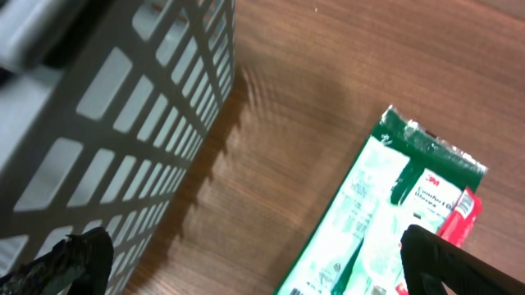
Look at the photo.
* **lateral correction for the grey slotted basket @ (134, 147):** Left
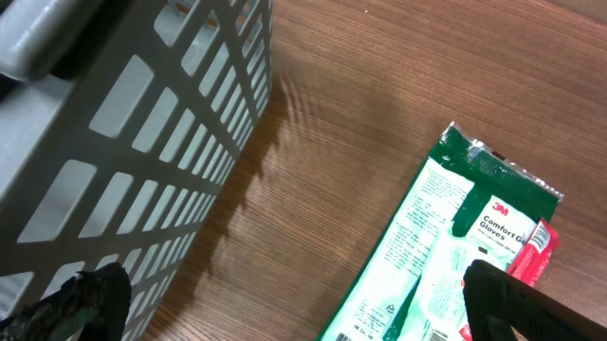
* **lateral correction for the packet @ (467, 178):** Right
